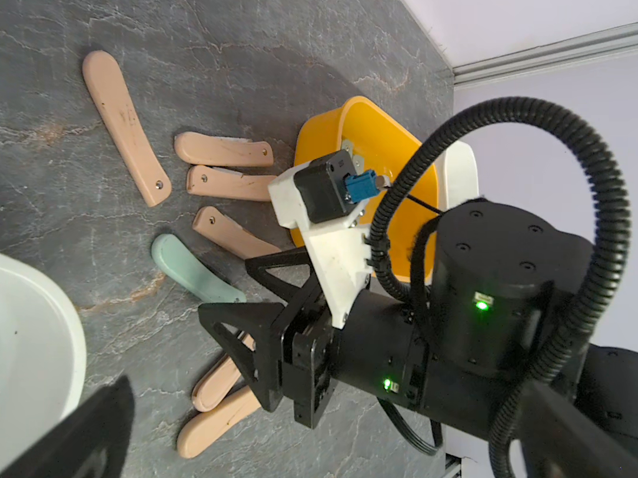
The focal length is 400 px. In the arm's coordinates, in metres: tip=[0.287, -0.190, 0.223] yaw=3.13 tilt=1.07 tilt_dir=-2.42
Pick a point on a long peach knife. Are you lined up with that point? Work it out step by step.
Long peach knife: pixel (102, 67)
Where the gripper would land if lowered vertically: (51, 334)
Error right in the picture ≈ 0.031 m
Error up in the picture ≈ 0.142 m
Picture right, in the arm's axes = (cos(yaw), sin(yaw)) = (cos(3.13), sin(3.13)) = (-1.000, 0.012)
Picture up, in the arm's axes = (-sin(yaw), cos(yaw)) = (-0.012, -1.000)
Move = error right × picture right + error up × picture up = 0.031 × (-1.000, 0.012) + 0.142 × (-0.012, -1.000) = (-0.033, -0.142) m
Goal = tip + move = (0.287, -0.190) + (-0.033, -0.142) = (0.254, -0.332) m
Distance to move = √((-0.033)² + (-0.142)²) = 0.146 m
Lined up (within 0.02 m)? 0.146 ≥ 0.02, so no
